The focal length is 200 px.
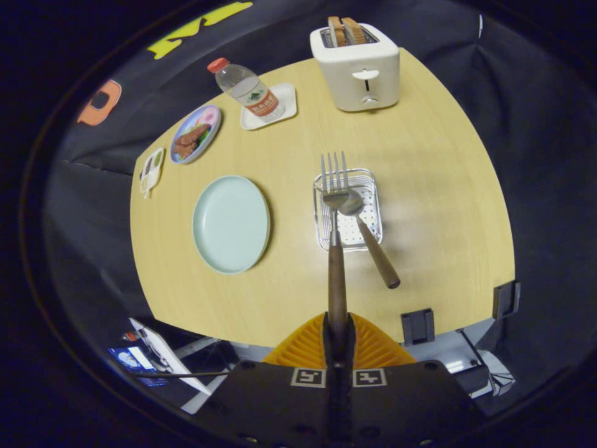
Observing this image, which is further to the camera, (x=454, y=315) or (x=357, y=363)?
(x=454, y=315)

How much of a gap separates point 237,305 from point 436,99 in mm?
640

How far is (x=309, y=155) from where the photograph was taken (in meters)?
0.342

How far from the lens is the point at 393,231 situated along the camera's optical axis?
27.7 centimetres

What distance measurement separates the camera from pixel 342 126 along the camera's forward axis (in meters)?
0.323

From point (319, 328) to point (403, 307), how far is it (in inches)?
8.82

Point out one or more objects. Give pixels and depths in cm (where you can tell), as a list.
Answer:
- fork (335,205)
- holder (374,211): 28.2 cm

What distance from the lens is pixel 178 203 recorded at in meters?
0.480

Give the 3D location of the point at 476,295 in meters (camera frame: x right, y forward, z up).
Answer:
(0.282, 0.208, -0.139)

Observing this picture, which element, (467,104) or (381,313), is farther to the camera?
(467,104)

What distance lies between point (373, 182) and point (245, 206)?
0.769ft

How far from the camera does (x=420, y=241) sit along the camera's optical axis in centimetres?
26.0

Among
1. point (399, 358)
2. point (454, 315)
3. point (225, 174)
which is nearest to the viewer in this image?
point (399, 358)

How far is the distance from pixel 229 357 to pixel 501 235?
186.7 centimetres

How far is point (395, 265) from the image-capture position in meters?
0.271

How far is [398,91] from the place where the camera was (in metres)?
0.239

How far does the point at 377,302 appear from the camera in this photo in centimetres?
27.5

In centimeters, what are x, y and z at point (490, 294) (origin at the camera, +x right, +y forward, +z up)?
(31.2, 19.6, -14.1)
